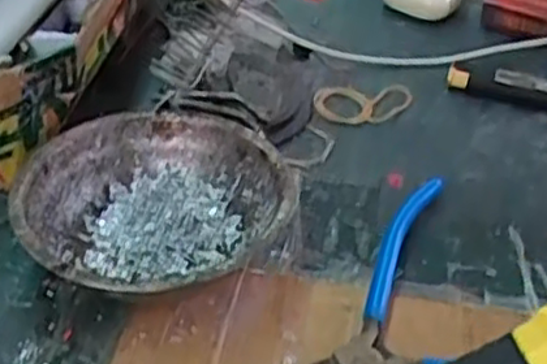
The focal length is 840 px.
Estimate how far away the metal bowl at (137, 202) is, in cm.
40.1
